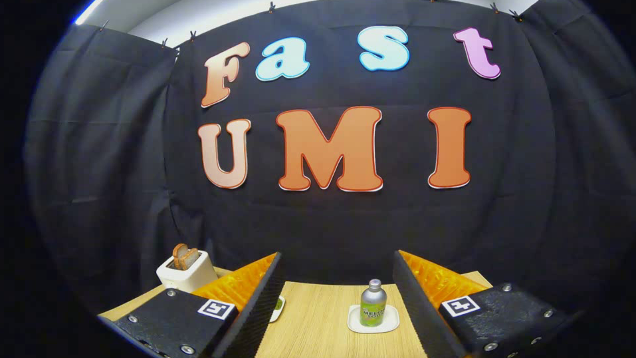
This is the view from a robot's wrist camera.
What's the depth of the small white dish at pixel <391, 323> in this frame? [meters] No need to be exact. approximately 0.41 m
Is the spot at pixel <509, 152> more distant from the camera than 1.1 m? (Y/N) N
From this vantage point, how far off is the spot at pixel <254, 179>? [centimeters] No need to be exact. approximately 81 cm
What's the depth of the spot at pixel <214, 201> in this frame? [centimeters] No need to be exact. approximately 89 cm
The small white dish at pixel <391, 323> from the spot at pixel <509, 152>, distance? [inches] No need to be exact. approximately 28 in
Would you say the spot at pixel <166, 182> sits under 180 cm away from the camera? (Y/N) Y
